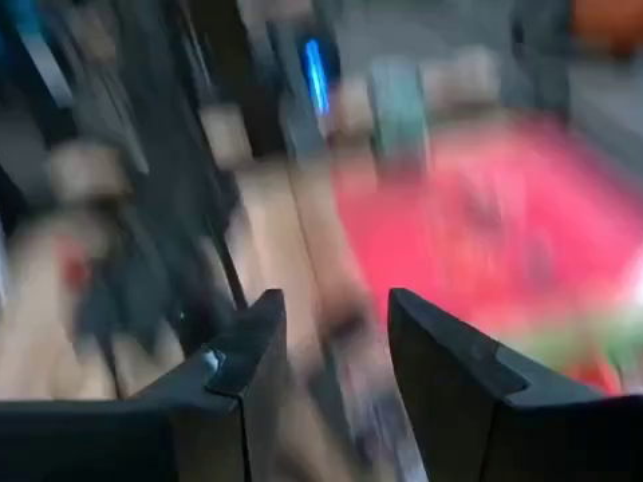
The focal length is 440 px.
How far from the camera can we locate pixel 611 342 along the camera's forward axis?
325 millimetres

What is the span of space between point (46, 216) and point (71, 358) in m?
0.27

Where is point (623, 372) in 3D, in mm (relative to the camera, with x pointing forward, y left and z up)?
(314, -213, -93)

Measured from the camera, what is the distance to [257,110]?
1.825 ft

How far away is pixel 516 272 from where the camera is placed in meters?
0.43

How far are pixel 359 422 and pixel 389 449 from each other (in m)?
0.03

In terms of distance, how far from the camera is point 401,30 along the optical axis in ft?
10.65

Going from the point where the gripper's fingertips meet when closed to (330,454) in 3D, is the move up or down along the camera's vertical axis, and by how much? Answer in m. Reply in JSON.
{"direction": "down", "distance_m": 0.137}

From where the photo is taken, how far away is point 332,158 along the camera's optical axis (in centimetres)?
61.6

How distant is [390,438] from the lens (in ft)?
1.05

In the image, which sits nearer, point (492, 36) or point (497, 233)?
point (497, 233)

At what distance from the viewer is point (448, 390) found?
0.07 m

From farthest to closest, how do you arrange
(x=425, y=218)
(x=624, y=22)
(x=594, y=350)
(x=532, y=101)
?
(x=624, y=22)
(x=532, y=101)
(x=425, y=218)
(x=594, y=350)

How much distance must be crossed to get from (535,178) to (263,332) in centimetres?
51.2

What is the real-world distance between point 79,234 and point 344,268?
1.212ft

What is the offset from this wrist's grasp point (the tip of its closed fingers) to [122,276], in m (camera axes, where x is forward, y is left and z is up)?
(0.138, 0.121, -0.003)

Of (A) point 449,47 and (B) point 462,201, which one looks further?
(A) point 449,47

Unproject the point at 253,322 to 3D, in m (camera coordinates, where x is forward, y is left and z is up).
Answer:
(0.085, 0.013, -0.016)

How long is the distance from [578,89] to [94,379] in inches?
102.53

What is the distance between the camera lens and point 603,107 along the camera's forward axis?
212.0 cm

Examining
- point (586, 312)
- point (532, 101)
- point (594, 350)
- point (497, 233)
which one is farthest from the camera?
point (532, 101)

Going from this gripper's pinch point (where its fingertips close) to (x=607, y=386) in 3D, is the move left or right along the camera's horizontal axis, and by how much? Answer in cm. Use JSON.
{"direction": "right", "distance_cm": 18.7}

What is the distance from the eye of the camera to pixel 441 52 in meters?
2.81

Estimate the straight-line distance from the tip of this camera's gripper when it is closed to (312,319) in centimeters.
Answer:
31.8

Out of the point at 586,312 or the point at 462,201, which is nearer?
the point at 586,312

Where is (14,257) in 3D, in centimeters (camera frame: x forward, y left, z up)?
(55.7, 40.7, -2.2)

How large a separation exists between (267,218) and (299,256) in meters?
0.08
